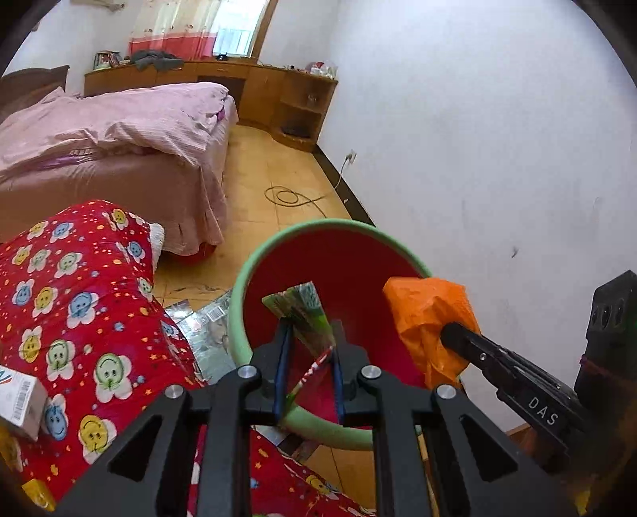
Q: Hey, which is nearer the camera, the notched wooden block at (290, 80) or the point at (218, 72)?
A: Can't see any notched wooden block
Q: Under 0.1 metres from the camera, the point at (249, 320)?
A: No
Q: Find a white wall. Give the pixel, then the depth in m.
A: (478, 159), 0.685 metres
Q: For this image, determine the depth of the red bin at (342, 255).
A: 0.310 metres
